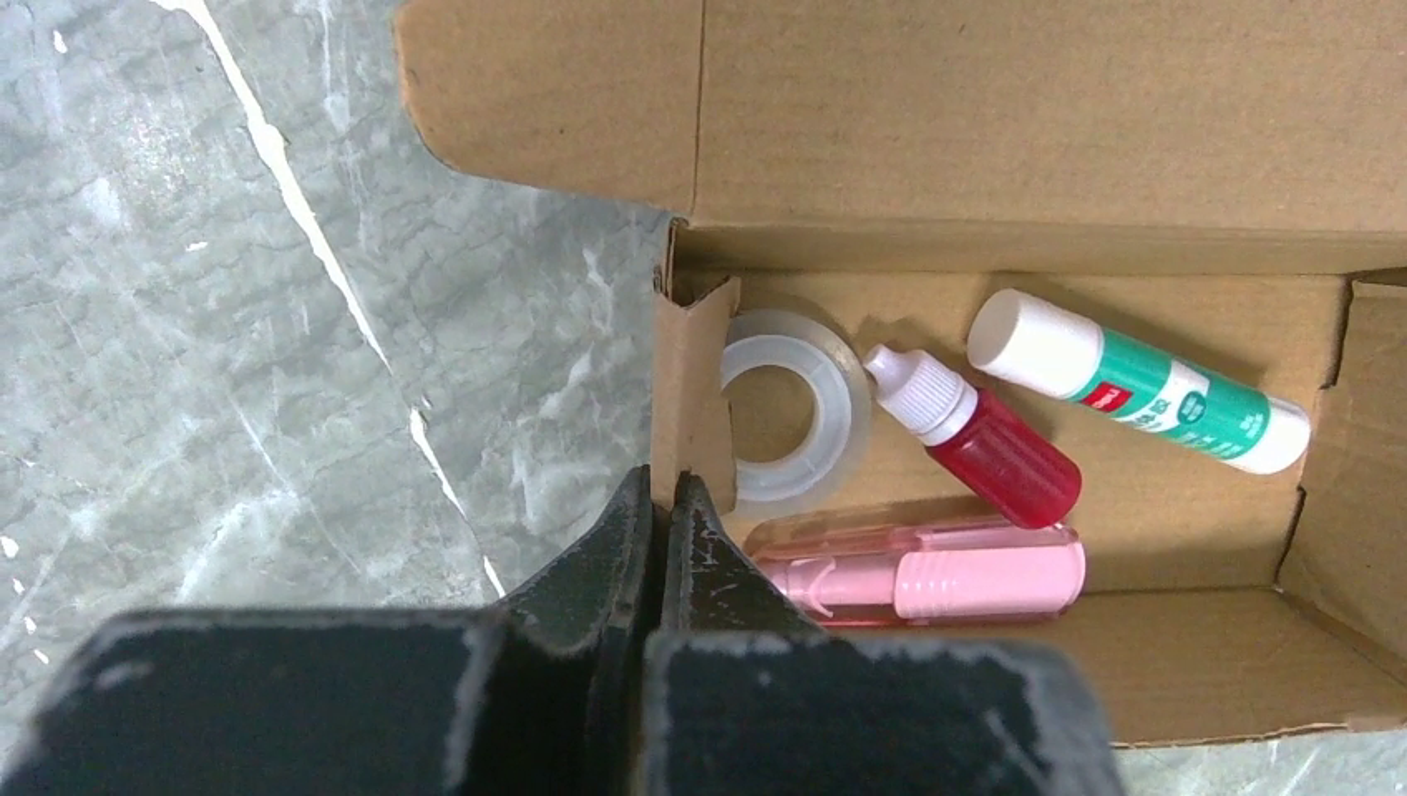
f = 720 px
Is the white cap at <925, 393> under 4 cm across? Yes or no? yes
Seen from the camera, does the box at <1130, 158> have to move closer or farther to get over to the translucent tape roll? farther
To end up at the translucent tape roll, should the box at <1130, 158> be nudged left or right? left
the move from the translucent tape roll at <778, 339> to the white cap at <925, 393> in camera left/right, up/down, forward/back? Round it. right: 3 cm; down: 1 cm; back: 0 cm
